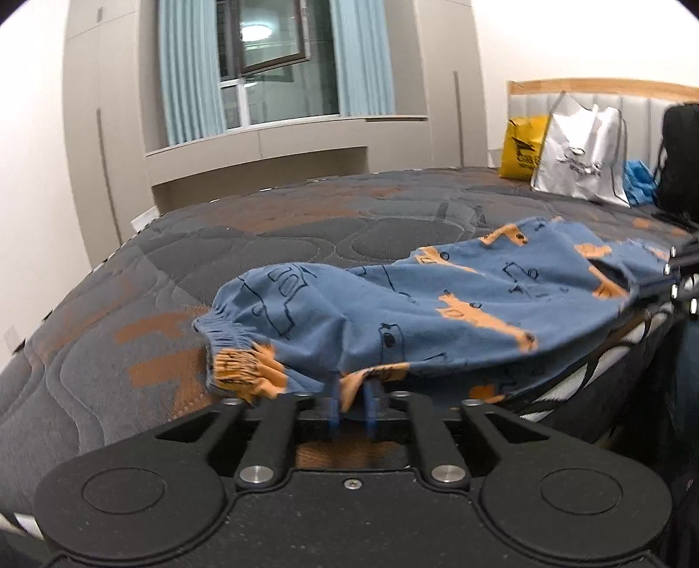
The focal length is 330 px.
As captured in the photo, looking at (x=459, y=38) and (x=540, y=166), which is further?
(x=459, y=38)

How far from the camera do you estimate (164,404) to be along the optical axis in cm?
19.8

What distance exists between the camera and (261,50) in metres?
1.987

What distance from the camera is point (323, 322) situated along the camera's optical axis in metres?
0.188

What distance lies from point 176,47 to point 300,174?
4.736ft

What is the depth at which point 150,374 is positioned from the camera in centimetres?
22.8

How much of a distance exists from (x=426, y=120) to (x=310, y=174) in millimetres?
910

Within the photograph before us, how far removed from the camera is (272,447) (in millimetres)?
70

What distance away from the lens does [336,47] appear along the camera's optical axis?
1.966 metres

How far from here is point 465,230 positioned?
529 millimetres

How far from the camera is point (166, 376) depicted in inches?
8.89

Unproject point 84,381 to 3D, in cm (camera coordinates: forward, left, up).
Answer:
(22.5, 25.6, -7.5)

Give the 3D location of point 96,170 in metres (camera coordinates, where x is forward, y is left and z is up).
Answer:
(1.392, 1.549, 0.791)

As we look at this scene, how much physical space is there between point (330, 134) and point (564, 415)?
203.6cm

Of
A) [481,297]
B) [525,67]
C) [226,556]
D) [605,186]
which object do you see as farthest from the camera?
[525,67]

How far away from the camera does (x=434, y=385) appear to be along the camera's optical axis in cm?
16.6

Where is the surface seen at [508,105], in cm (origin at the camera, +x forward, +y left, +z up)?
(161.8, -96.7, 123.7)

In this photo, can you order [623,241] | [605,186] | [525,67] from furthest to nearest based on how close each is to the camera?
[525,67]
[605,186]
[623,241]

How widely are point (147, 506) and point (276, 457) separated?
31 millimetres

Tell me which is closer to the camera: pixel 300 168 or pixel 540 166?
pixel 540 166

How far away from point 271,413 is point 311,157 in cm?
228.0

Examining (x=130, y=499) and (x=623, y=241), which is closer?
(x=130, y=499)

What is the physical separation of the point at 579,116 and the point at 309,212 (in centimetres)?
89.9
